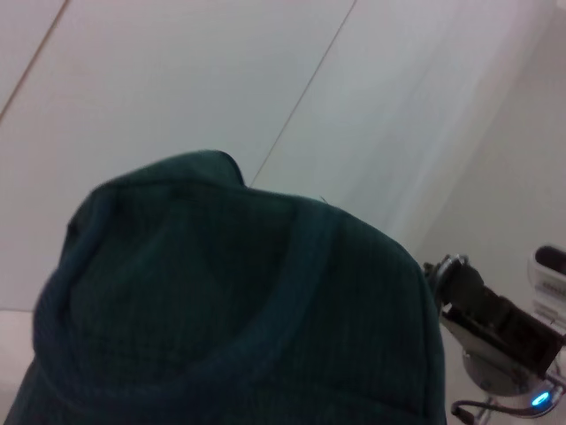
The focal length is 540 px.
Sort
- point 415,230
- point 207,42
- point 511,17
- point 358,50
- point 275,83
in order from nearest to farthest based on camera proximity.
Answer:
point 207,42, point 275,83, point 358,50, point 511,17, point 415,230

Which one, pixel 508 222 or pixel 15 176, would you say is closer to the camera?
pixel 15 176

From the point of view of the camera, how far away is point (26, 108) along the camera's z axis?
0.434 m

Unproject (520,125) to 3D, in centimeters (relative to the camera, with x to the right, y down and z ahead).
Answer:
(70.8, -26.3, 158.7)

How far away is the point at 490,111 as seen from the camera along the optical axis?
1.517 meters

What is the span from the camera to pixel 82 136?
19.26 inches

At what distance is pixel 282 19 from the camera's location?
2.046 feet

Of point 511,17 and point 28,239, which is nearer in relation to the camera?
point 28,239

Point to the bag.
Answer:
(231, 302)

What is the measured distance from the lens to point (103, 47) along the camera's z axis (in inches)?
18.16

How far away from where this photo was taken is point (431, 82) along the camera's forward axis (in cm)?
107.1

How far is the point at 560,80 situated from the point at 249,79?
129.0 centimetres

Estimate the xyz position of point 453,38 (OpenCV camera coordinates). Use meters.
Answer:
(0.335, -0.338, 1.037)

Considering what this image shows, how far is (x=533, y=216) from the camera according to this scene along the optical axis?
1562 millimetres

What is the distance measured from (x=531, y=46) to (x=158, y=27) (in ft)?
4.413

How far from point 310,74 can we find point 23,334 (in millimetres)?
468

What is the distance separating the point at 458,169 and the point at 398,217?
0.345 meters

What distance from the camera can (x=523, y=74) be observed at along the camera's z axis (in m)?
1.611
